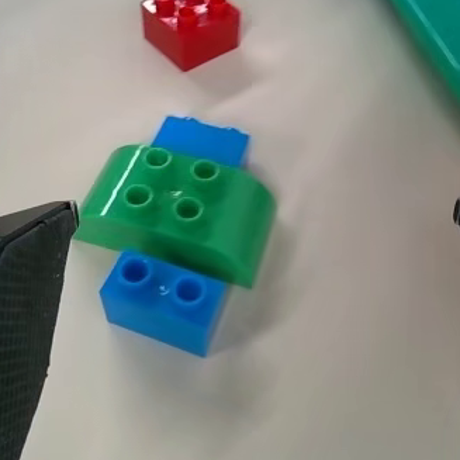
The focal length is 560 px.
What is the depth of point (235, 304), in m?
0.173
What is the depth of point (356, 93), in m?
0.238
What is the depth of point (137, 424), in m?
0.148
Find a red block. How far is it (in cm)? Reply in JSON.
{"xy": [190, 23], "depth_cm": 23.3}
